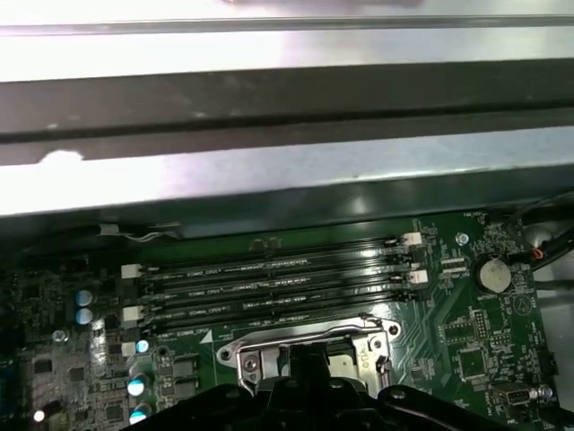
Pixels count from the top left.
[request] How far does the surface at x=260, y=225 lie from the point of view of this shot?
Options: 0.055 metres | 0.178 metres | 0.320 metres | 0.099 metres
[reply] 0.178 metres
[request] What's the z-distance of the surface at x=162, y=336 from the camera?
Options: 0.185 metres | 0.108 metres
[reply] 0.185 metres
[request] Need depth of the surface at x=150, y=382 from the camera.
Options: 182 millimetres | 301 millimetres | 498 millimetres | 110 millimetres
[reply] 182 millimetres
